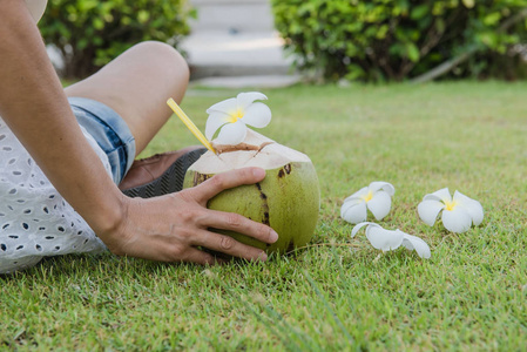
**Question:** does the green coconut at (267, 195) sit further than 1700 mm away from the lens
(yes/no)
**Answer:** No.

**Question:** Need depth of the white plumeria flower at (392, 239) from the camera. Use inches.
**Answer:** 35.5

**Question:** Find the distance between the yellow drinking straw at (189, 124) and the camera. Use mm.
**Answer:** 937

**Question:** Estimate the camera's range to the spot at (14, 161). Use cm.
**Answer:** 86.0

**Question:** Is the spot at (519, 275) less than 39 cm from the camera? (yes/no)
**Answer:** No.

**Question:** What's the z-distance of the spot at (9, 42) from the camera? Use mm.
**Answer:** 747

